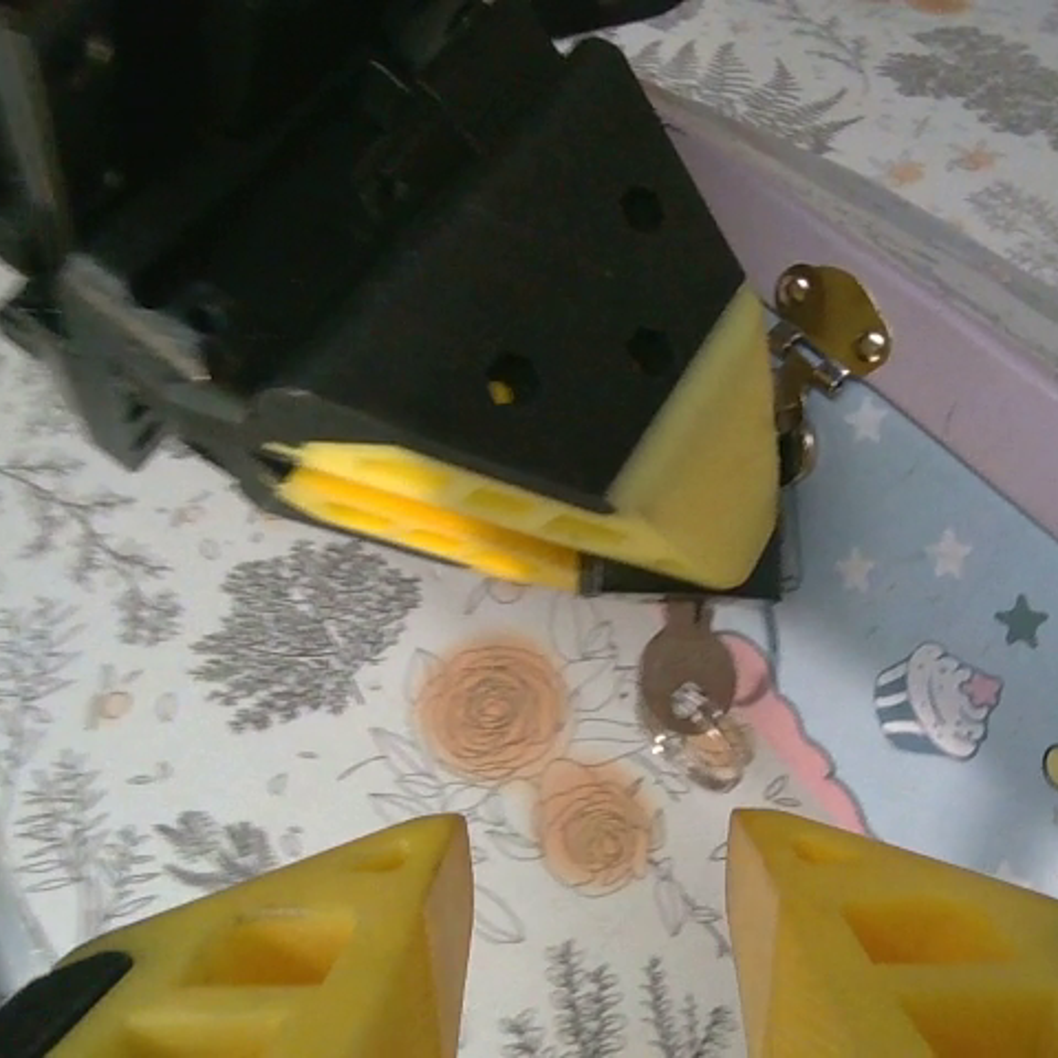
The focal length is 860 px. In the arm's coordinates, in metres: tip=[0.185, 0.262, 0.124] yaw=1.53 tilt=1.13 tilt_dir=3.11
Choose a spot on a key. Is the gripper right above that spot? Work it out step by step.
Key: pixel (679, 662)
Spot straight below the gripper: (610, 1035)
Gap right in the image ≈ 0.013 m
Gap up in the image ≈ 0.040 m
Image right, in the arm's axes = (cos(yaw), sin(yaw)) = (cos(1.53), sin(1.53)) = (0.041, 0.999)
Image up, in the arm's axes = (-sin(yaw), cos(yaw)) = (-0.999, 0.041)
Move = gap right × image right + gap up × image up = 0.013 × (0.041, 0.999) + 0.040 × (-0.999, 0.041) = (-0.039, 0.015) m
Target = tip + move = (0.185, 0.262) + (-0.039, 0.015) = (0.146, 0.277) m
Distance to move = √((-0.039)² + 0.015²) = 0.042 m
Lined up (within 0.02 m)? 0.042 ≥ 0.02, so no
